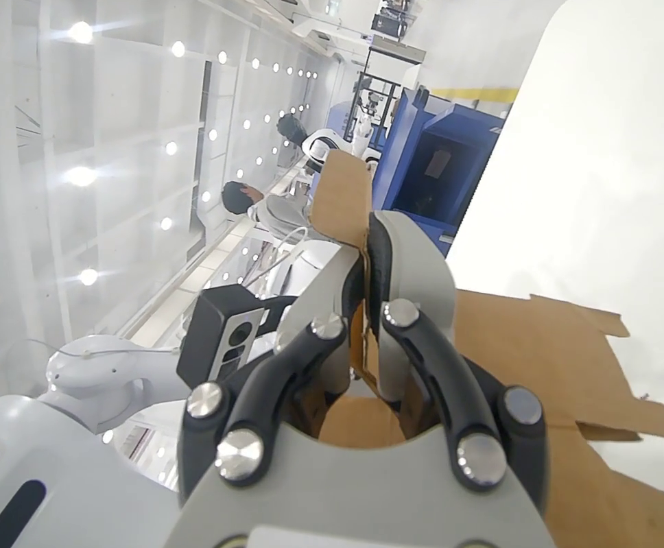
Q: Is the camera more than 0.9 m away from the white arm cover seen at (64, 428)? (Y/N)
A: N
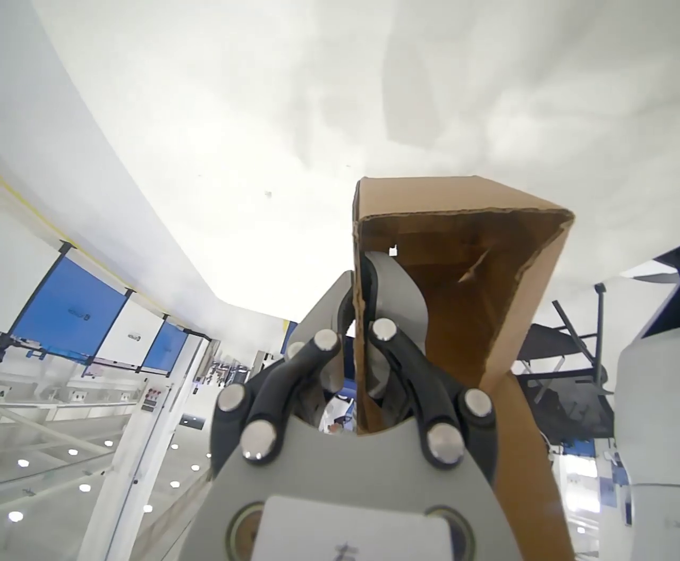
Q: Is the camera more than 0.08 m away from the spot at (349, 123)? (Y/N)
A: Y
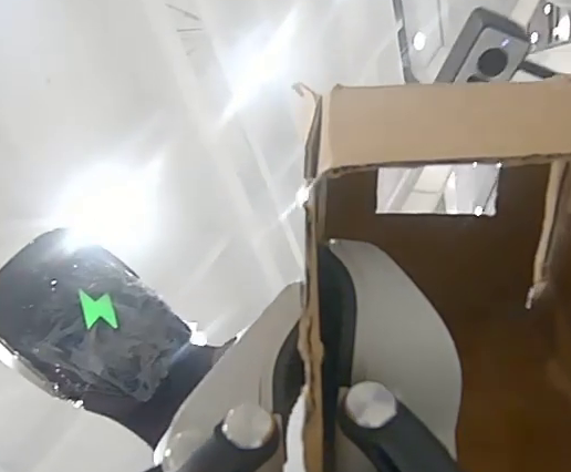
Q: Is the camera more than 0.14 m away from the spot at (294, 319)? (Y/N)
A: N
